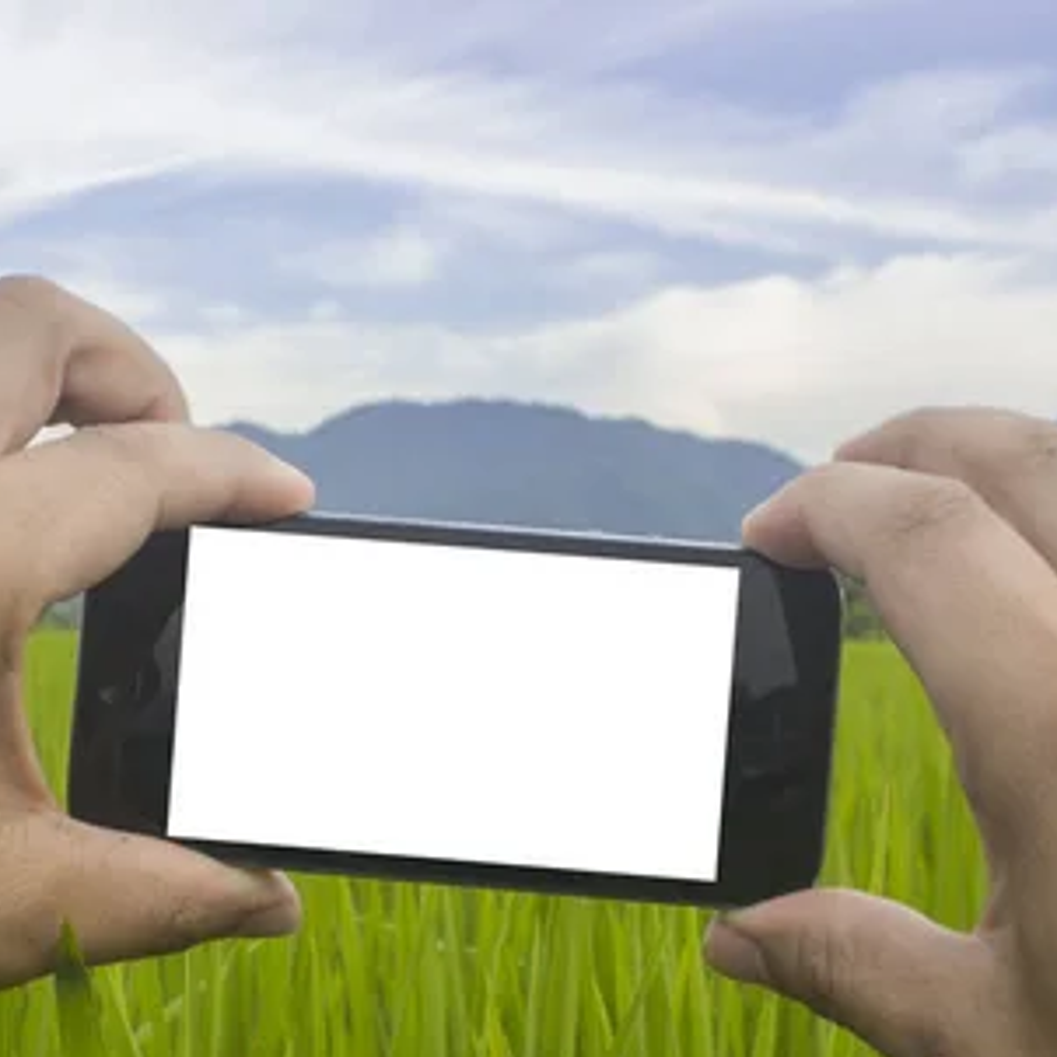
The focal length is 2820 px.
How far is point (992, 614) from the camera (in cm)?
40.2
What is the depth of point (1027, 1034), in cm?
40.3
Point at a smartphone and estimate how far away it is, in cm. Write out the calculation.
Pixel: (467, 705)
Opposite edges: (82, 684), (831, 733)
Size in pixels = sqrt((831 - 82)^2 + (733 - 684)^2) = 751 px
True size: about 12.2 cm
Depth = focal length * true size / size in pixels = 2820 * 12.2 / 751 = 45.8 cm
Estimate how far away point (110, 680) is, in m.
0.456
